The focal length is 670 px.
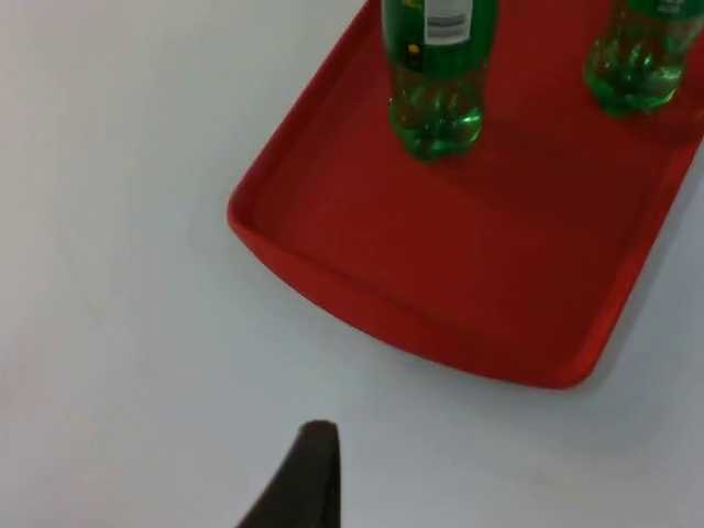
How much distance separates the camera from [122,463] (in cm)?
40.6

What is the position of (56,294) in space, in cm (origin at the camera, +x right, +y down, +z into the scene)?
(-19.7, 0.7, 45.4)

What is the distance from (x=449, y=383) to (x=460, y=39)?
195 mm

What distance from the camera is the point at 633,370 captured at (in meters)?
0.397

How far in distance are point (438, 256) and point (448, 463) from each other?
0.130 metres

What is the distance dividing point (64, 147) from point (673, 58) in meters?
0.419

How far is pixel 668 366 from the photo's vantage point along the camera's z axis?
0.395 m

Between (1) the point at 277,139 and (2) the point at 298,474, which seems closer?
(2) the point at 298,474

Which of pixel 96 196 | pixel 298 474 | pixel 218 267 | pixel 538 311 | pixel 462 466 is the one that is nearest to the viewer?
pixel 298 474

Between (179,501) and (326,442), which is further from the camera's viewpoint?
(179,501)

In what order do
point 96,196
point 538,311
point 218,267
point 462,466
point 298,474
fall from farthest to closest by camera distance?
point 96,196
point 218,267
point 538,311
point 462,466
point 298,474

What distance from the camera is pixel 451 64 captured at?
0.365 metres

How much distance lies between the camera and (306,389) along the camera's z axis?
0.411 metres

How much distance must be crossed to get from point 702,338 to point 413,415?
177 mm

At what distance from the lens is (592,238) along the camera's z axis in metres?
0.429

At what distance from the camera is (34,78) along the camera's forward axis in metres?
0.528

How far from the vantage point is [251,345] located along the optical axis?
426 mm

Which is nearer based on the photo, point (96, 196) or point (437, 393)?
point (437, 393)

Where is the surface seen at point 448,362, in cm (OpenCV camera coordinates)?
(5.9, 4.8, 40.3)

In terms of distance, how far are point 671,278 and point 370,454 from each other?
0.214 m

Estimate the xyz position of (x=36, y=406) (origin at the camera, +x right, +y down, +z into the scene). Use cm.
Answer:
(-19.7, 7.7, 42.4)

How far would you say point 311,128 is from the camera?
48.2cm

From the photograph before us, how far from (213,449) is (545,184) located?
0.272 m
